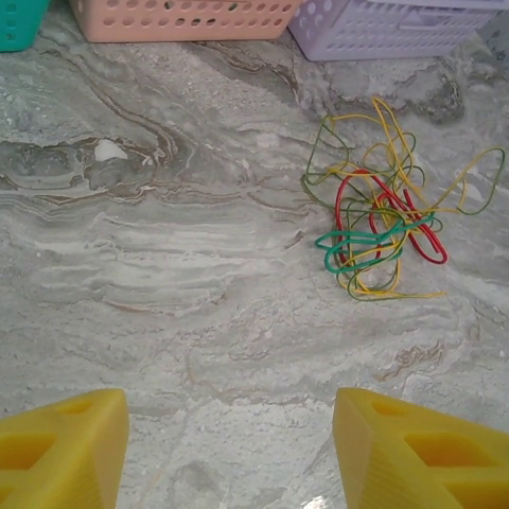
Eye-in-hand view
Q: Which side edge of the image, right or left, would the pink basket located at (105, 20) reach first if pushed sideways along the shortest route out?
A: left
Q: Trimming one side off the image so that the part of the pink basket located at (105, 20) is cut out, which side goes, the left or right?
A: left
